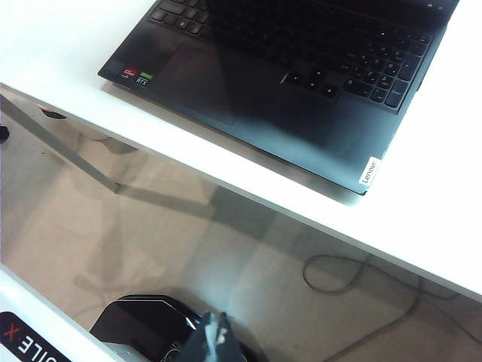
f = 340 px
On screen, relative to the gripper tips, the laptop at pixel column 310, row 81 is higher.
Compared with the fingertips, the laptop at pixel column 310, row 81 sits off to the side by 7.7 centimeters to the right.
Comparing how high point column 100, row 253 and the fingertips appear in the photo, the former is higher.
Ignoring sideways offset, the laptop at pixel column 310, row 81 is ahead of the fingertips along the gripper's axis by 33.2 centimeters.
